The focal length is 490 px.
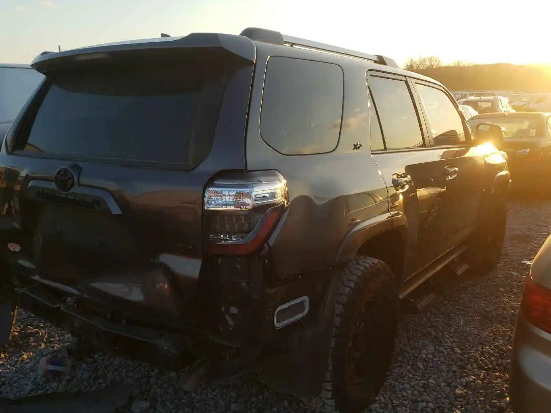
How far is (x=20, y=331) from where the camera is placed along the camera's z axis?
11.6 feet

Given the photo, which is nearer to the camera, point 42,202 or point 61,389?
point 42,202

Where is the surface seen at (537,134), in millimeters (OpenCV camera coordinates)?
(4798, -1311, 9111)

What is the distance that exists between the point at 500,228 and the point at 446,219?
1763 millimetres

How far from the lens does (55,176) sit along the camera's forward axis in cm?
214

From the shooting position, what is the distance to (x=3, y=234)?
2.48m

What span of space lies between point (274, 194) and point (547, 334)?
1.29 metres

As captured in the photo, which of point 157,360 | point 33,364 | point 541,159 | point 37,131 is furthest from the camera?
point 541,159

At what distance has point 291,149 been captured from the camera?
2137mm

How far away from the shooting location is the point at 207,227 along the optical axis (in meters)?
1.84

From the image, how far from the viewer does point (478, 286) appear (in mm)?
4759

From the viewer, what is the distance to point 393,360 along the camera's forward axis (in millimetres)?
3318

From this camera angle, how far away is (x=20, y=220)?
235 cm

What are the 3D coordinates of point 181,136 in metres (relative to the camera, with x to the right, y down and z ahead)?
(-0.39, -0.29, 1.99)

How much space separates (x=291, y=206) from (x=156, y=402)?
1.58 meters

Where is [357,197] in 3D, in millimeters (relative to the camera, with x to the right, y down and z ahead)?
(394, -44, 2370)

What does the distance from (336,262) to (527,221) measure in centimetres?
633

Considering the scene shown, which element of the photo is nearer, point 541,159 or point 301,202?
point 301,202

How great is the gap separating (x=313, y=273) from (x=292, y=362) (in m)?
0.43

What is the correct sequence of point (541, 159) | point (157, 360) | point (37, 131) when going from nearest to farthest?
point (157, 360)
point (37, 131)
point (541, 159)

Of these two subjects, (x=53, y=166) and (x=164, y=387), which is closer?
(x=53, y=166)

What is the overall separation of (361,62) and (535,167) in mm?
7271

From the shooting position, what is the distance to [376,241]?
2.79 meters
